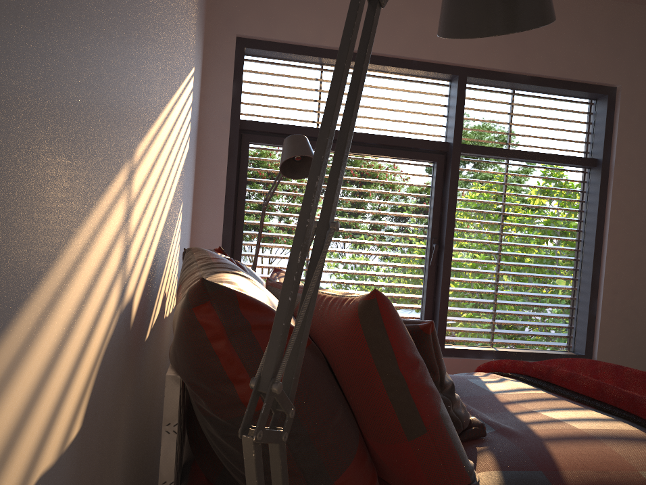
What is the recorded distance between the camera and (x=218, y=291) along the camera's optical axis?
1.06 m

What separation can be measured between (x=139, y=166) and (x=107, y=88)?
38 cm

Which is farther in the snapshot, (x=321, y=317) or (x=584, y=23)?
(x=584, y=23)

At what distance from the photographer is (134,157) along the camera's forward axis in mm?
1120

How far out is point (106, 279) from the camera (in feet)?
2.97

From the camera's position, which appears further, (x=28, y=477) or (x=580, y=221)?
(x=580, y=221)

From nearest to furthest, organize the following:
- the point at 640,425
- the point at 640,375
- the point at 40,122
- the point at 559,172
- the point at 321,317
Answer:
the point at 40,122 < the point at 321,317 < the point at 640,425 < the point at 640,375 < the point at 559,172

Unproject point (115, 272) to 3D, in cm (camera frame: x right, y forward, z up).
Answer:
(-34, 98, -5)

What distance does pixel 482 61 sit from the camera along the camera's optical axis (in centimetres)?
403

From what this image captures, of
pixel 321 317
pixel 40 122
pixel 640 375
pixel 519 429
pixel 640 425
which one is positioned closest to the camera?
pixel 40 122

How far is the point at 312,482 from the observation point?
1.18 metres

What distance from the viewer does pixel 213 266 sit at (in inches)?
57.5

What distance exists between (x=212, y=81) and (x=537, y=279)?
2.60 metres

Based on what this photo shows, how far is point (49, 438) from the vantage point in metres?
0.63

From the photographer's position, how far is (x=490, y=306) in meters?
4.22

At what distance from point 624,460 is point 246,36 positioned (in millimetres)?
3140

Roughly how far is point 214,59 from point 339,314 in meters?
2.85

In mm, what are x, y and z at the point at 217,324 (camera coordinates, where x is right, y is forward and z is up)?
(-191, 1073, -148)

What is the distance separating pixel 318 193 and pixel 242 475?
0.92 meters

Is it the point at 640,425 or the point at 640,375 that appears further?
the point at 640,375

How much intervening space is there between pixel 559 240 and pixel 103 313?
3976mm

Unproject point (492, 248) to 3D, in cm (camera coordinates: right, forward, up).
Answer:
(119, 422, -4)

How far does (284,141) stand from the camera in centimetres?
295
